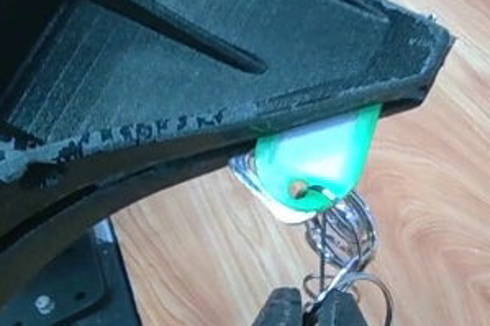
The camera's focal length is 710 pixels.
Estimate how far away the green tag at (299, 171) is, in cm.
14.5
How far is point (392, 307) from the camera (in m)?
0.368
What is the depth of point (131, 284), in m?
0.423
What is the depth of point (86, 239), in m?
0.442
